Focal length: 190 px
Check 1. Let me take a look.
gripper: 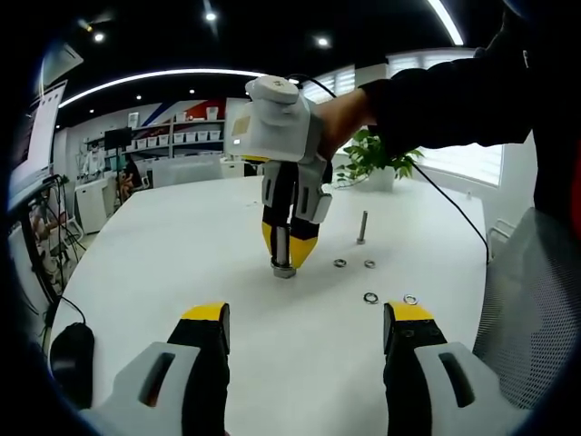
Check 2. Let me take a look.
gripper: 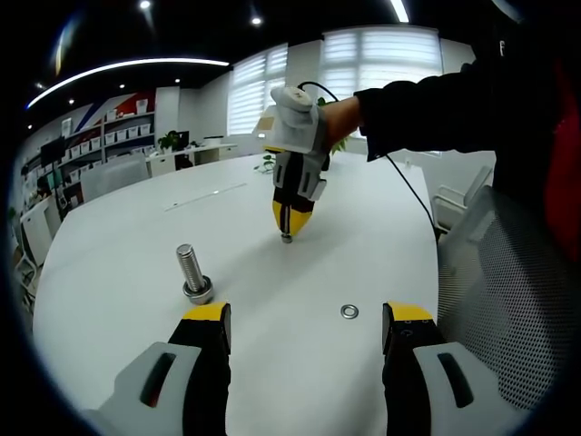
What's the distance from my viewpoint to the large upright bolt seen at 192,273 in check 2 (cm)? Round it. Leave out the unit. 17
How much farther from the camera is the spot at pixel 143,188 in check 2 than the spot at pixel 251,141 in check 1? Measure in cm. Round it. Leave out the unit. 46
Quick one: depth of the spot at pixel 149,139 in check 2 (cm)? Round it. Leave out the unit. 351
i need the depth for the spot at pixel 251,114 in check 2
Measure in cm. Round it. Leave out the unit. 344
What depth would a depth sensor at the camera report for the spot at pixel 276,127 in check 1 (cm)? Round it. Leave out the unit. 14
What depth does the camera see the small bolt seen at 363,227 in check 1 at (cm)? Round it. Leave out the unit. 33
